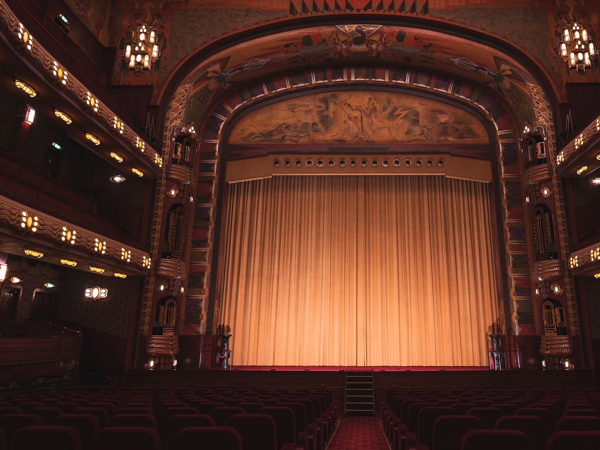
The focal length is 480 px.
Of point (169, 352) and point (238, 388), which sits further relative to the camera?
point (169, 352)

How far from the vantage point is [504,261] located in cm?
1662

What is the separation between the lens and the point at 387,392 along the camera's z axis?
10.5 meters

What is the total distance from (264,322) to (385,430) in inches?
484

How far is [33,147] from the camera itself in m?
14.9

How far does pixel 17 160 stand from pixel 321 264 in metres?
10.9

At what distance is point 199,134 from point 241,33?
147 inches

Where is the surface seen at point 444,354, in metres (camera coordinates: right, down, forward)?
(5.58, 4.96, 17.92)

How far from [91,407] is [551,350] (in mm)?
12722

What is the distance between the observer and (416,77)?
692 inches

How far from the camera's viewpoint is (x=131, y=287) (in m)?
15.2

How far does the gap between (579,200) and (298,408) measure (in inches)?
505

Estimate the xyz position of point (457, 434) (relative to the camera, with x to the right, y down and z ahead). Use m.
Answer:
(1.14, 1.51, 3.35)

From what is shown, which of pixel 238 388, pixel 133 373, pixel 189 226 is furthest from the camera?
pixel 189 226

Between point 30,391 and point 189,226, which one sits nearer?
point 30,391

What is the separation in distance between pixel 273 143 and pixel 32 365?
10.4m

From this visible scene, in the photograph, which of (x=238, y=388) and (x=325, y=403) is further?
(x=238, y=388)

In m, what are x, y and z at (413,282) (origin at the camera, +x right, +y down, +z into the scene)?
(4.54, 2.29, 18.75)

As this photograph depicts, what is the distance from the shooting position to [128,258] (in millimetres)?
13754

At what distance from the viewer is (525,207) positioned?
15.6 meters

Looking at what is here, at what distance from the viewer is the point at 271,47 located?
658 inches

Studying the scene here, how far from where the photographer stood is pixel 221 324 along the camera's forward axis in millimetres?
16545

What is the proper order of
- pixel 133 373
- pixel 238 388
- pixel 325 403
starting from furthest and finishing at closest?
1. pixel 133 373
2. pixel 238 388
3. pixel 325 403
